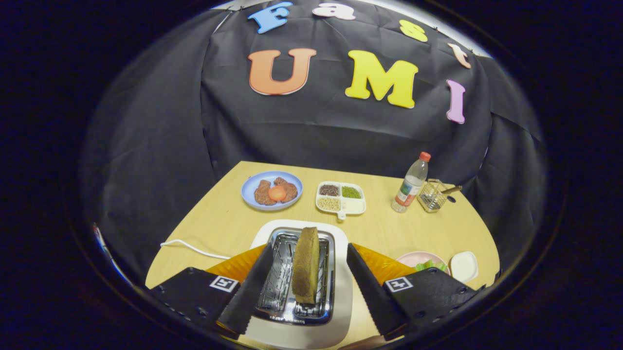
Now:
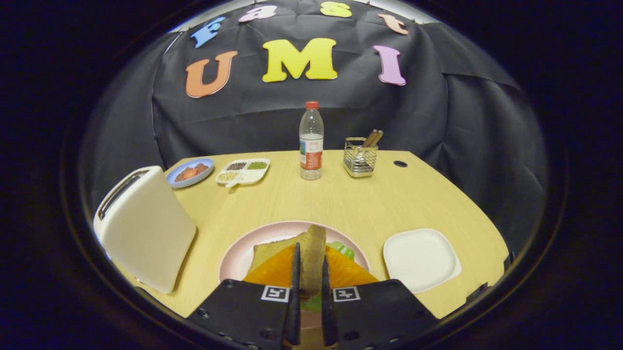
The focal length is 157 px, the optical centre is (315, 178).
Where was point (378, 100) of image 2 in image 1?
[440, 135]
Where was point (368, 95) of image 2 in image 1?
[434, 130]
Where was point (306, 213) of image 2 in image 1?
[410, 243]
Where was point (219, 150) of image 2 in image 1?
[286, 159]
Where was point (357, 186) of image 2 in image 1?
[431, 220]
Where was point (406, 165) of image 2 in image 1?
[455, 201]
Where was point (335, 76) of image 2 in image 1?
[412, 105]
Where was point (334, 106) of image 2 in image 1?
[407, 136]
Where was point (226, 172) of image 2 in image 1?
[323, 197]
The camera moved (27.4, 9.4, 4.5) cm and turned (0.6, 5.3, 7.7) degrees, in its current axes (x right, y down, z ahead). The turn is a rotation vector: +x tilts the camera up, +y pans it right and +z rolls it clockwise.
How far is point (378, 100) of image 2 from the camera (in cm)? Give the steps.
In image 1: (440, 135)
Lens distortion: too large to triangulate
Depth by eye ≈ 66.7 cm
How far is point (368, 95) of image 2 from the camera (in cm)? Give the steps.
In image 1: (434, 130)
Lens distortion: too large to triangulate
Depth by eye ≈ 65.1 cm
